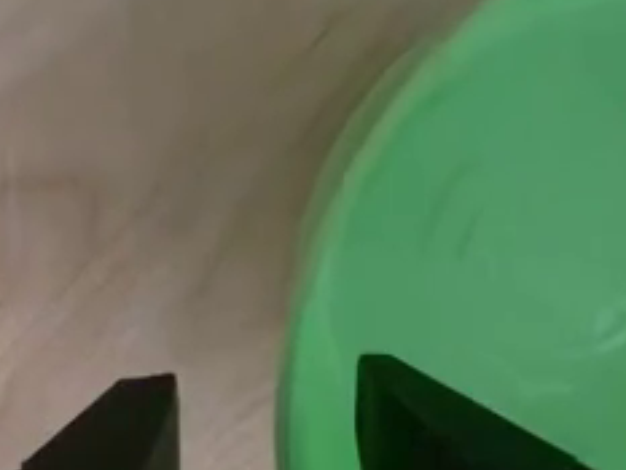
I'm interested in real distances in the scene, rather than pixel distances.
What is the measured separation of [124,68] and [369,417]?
6.1 cm

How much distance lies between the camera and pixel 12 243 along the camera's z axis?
0.129 m

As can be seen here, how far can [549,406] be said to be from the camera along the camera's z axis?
14.2 centimetres

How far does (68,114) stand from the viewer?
4.92 inches

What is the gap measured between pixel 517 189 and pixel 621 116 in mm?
17

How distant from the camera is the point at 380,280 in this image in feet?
0.427

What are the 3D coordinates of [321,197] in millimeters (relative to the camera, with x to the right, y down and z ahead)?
(1, -6, 132)

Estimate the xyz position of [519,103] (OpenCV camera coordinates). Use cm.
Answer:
(2.8, -1.8, 12.7)

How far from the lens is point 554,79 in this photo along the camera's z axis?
0.414 feet

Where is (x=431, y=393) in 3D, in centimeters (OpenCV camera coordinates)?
(1.2, 1.7, 9.6)

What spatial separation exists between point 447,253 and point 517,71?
0.090 feet

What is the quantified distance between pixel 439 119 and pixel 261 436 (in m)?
0.062

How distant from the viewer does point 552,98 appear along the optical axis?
0.127m

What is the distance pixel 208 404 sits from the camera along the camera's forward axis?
14.5 centimetres

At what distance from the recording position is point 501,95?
0.413 feet

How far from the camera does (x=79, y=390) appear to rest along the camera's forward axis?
139 millimetres

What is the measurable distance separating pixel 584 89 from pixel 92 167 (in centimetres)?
7.1

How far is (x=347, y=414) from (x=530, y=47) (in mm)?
57
